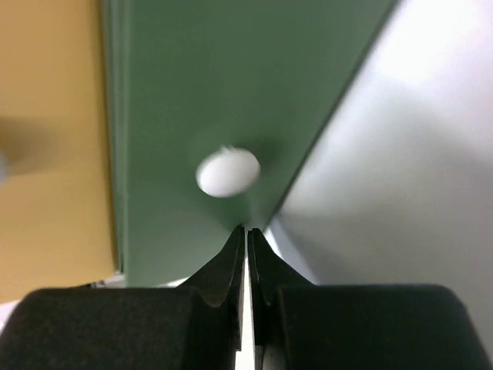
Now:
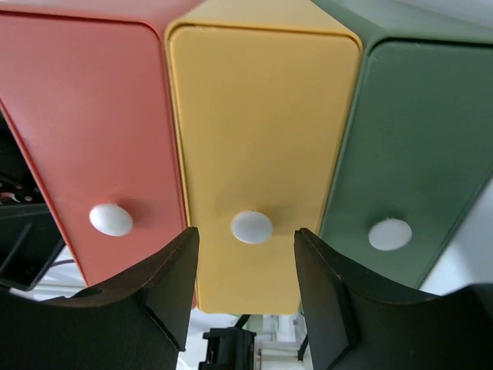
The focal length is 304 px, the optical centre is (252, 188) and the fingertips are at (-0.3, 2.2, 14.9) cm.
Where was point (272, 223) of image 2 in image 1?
[7, 158]
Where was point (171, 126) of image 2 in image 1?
out of view
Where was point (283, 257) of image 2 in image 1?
[52, 203]
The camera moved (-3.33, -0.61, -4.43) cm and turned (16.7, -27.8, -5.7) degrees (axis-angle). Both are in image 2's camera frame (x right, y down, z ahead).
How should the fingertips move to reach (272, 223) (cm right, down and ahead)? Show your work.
In image 1: (7, 158)
Lens distortion: small
Corrected for the turn = (7, 158) rotated by (-16.7, 27.8, 5.7) degrees = (191, 233)
Parallax in x = 191 − 272 = -81 px
Pixels from centre = 191 − 252 = -61 px
Depth = (focal length × move right − pixels from centre × move ahead) ÷ parallax = (304 × (-3.33) − (-61) × (-4.43)) ÷ (-81) = (-1012.32 − 270.23) ÷ (-81) = -1282.55 ÷ (-81) = 15.8 cm
Right of the camera = (x − centre x) × depth ÷ focal length = (272 − 252) × 15.8 ÷ 304 = 1.0 cm
Down from the camera = (y − centre y) × depth ÷ focal length = (223 − 188) × 15.8 ÷ 304 = 1.8 cm
Offset = (right, down, depth) − fingertips = (1.0, 1.8, 15.8) − (-0.3, 2.2, 14.9) = (1.3, -0.4, 0.9) cm
Between the fingers? maybe
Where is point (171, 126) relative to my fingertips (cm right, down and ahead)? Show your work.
In image 1: out of view, so can't triangulate
Estimated depth ≈ 12.9 cm
Right of the camera = (x − centre x) × depth ÷ focal length = (171 − 252) × 12.9 ÷ 304 = -3.4 cm
Down from the camera = (y − centre y) × depth ÷ focal length = (126 − 188) × 12.9 ÷ 304 = -2.6 cm
Offset = (right, down, depth) − fingertips = (-3.4, -2.6, 12.9) − (-0.3, 2.2, 14.9) = (-3.1, -4.8, -2.0) cm
Between the fingers? no
